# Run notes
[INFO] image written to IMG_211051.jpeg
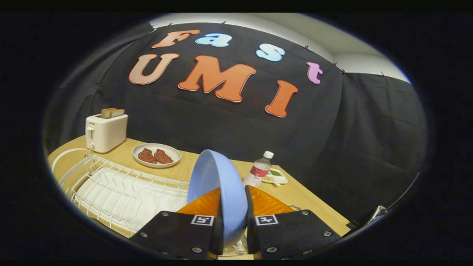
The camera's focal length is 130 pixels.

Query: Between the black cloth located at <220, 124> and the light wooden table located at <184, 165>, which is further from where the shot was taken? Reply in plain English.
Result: As for the light wooden table located at <184, 165> and the black cloth located at <220, 124>, the farther away is the black cloth.
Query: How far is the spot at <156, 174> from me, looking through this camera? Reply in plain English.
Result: The photo places the spot at <156, 174> at a depth of 36 centimetres.
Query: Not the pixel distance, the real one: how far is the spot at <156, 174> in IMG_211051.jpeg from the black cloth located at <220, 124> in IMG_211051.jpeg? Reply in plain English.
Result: The distance of the spot at <156, 174> in IMG_211051.jpeg from the black cloth located at <220, 124> in IMG_211051.jpeg is about 43 centimetres.
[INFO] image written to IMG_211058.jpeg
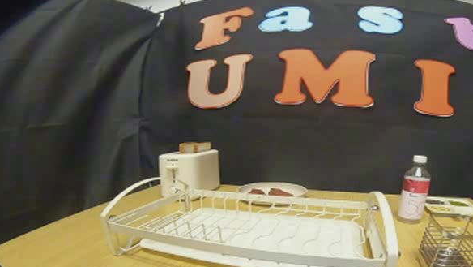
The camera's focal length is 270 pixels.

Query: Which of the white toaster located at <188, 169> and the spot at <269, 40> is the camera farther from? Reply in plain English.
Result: In this photo, of the white toaster located at <188, 169> and the spot at <269, 40>, the more distant one is the spot at <269, 40>.
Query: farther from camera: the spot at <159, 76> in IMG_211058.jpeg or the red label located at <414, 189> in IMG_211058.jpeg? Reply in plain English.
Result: Out of the spot at <159, 76> in IMG_211058.jpeg and the red label located at <414, 189> in IMG_211058.jpeg, the one further from the camera is the spot at <159, 76> in IMG_211058.jpeg.
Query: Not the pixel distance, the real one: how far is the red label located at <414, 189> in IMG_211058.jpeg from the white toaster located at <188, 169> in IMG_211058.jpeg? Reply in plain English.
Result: distance from the red label located at <414, 189> in IMG_211058.jpeg to the white toaster located at <188, 169> in IMG_211058.jpeg is roughly 59 centimetres
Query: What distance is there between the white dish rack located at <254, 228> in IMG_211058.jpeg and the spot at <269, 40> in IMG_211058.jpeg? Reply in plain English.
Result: Measured in 3D, the distance from the white dish rack located at <254, 228> in IMG_211058.jpeg to the spot at <269, 40> in IMG_211058.jpeg is 81 centimetres.
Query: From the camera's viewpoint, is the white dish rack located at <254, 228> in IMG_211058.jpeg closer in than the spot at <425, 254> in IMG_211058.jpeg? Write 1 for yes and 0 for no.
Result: 0
